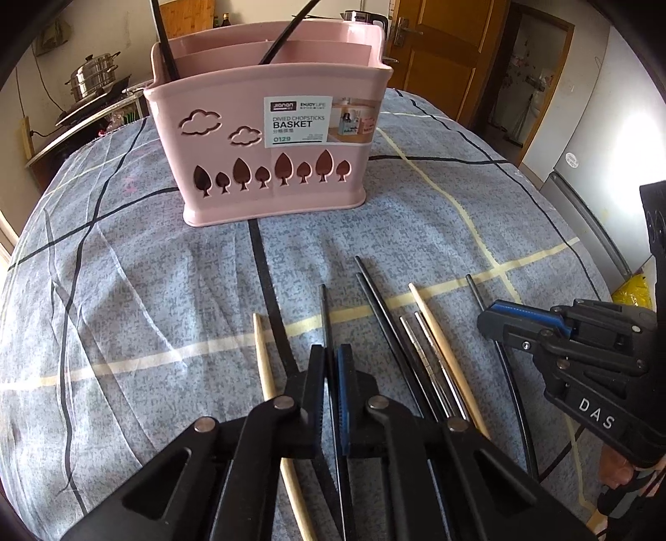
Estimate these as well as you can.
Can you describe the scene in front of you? A table covered with a grey-blue cloth with dark and yellowish stripes holds a pink plastic basket and several loose chopsticks. A black gripper reaches in from the bottom, and another black gripper device is at the right. Behind the table are a wooden door and a counter with a metal pot.
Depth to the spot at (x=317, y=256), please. 159 mm
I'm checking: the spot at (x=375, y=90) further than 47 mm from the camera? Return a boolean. true
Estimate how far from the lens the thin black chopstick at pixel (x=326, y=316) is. 137 mm
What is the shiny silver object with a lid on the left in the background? A metal cooking pot.
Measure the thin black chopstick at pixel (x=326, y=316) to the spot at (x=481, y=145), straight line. 376 mm
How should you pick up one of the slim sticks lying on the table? Pinch it gently around the middle.
